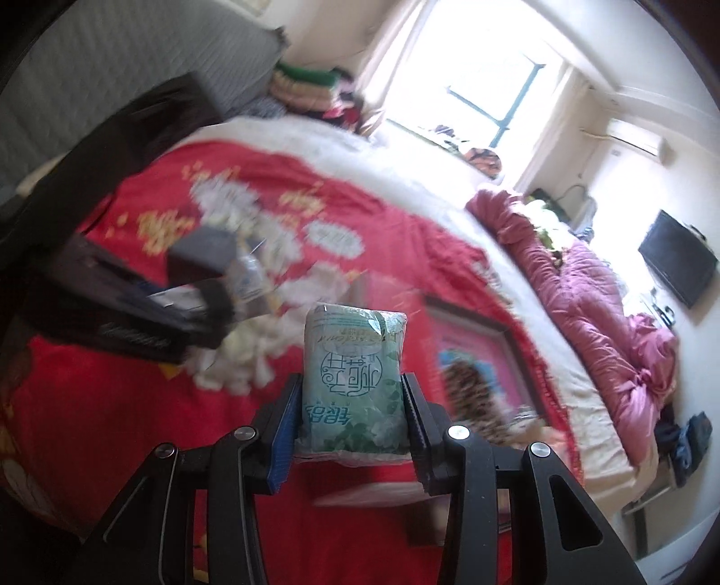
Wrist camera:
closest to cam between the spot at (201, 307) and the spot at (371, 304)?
The spot at (201, 307)
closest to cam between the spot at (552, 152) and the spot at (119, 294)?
The spot at (119, 294)
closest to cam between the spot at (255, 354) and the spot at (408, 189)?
The spot at (255, 354)
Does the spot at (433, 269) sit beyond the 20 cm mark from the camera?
Yep
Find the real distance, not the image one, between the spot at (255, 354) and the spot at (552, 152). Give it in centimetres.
364.7 cm
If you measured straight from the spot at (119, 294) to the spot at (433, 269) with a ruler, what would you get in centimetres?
50.5 cm
